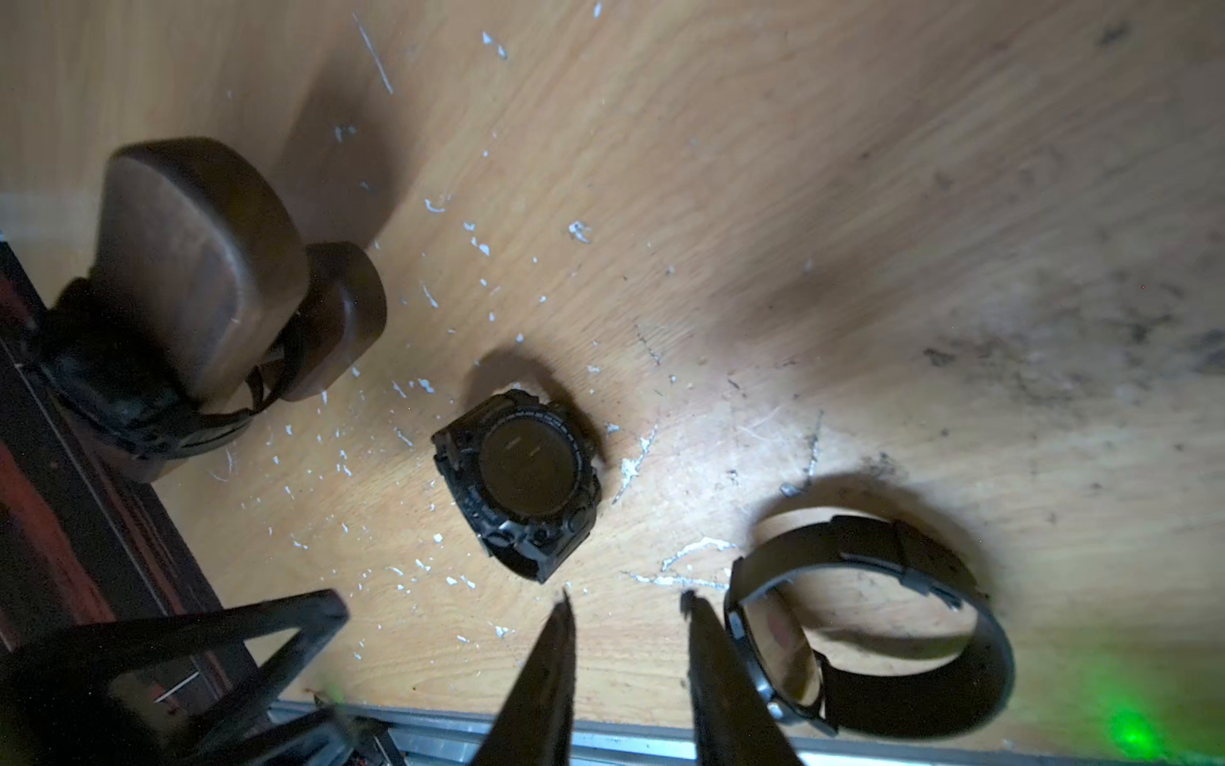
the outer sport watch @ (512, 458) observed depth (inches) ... 6
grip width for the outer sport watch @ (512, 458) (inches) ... 2
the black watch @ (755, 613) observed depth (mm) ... 134
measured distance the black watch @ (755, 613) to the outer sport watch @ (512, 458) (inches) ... 4
